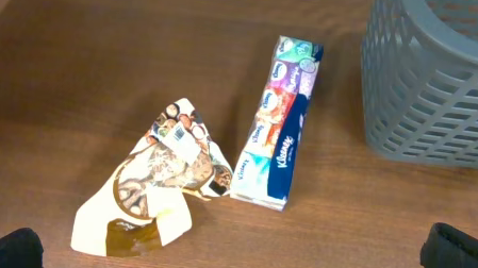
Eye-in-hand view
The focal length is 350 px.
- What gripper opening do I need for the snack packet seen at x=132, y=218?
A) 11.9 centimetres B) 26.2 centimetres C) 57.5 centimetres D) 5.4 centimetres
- A)
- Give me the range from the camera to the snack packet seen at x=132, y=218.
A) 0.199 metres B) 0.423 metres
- B)
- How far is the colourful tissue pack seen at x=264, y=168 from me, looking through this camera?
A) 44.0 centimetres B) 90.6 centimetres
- A)
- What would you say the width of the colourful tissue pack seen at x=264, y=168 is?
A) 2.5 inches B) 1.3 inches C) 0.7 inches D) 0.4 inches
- A)
